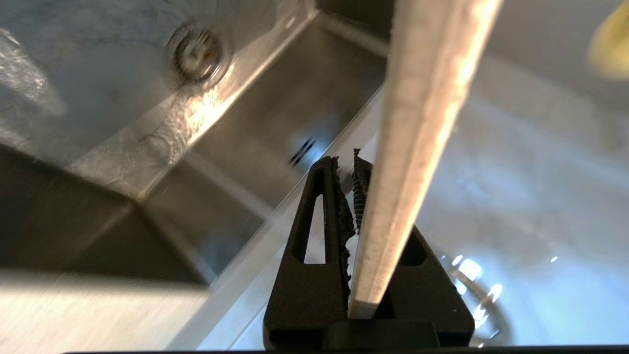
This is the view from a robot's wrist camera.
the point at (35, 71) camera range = 325 millimeters
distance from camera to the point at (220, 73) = 520 millimeters
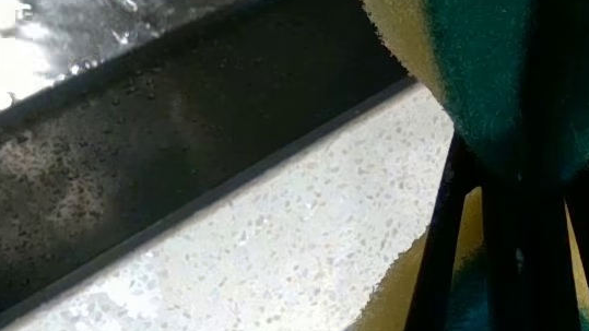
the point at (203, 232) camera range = 320 millimeters
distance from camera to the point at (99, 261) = 314 millimeters
